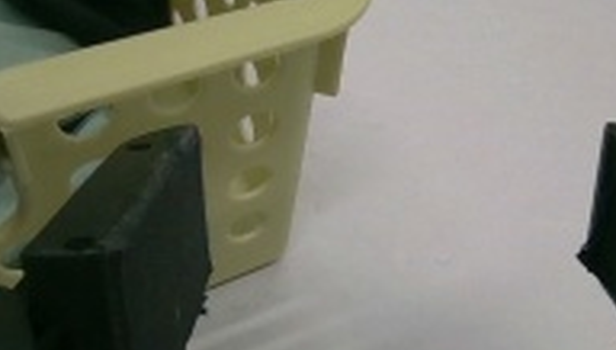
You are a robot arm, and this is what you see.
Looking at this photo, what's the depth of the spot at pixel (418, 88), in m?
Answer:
The camera sees the spot at pixel (418, 88) at a depth of 0.24 metres.
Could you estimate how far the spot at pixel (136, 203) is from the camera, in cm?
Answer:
The range from the camera to the spot at pixel (136, 203) is 8 centimetres.
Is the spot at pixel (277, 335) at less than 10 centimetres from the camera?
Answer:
No.
